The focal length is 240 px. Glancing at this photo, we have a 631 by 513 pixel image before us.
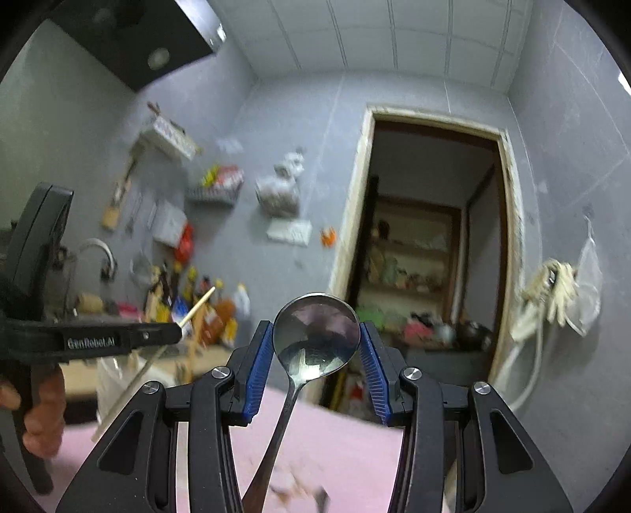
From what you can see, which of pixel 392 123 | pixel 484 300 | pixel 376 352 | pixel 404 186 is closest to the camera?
pixel 376 352

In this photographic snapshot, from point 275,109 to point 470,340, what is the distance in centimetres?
165.7

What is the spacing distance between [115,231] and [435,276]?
2.30 m

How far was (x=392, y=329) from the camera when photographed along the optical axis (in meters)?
1.93

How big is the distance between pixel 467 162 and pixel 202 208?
1.86 metres

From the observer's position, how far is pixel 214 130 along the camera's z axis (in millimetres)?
1078

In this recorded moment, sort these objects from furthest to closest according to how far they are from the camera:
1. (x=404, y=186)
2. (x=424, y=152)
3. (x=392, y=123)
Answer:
1. (x=404, y=186)
2. (x=424, y=152)
3. (x=392, y=123)

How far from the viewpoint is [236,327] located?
2.675 feet

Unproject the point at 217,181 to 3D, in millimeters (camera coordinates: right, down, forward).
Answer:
(-435, -375, 1005)

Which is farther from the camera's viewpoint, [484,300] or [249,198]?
[484,300]

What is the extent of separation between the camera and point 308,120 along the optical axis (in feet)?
3.49

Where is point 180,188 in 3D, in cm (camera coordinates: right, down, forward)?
(-62.1, -35.0, 97.3)

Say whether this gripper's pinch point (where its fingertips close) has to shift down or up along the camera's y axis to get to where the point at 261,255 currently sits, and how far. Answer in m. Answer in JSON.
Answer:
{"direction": "up", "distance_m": 0.069}

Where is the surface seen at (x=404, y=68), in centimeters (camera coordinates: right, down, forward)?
(52.3, -111.6, 97.9)

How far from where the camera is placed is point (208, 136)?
3.467 ft

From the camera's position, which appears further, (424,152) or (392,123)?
(424,152)

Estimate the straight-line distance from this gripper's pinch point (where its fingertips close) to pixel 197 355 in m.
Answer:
0.69

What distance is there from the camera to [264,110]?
3.826ft

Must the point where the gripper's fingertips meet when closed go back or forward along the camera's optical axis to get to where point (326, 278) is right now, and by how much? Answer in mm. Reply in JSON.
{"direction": "forward", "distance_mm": 753}

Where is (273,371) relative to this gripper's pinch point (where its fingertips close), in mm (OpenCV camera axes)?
(-153, 372, 721)

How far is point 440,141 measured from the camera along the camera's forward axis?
141.2cm

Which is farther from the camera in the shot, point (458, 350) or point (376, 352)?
point (458, 350)

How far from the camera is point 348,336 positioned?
4.32 inches

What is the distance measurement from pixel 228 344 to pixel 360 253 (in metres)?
1.16

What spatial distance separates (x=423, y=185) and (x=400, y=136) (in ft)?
2.12

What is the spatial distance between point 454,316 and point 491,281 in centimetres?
65.8

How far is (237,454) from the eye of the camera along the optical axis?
26.7cm
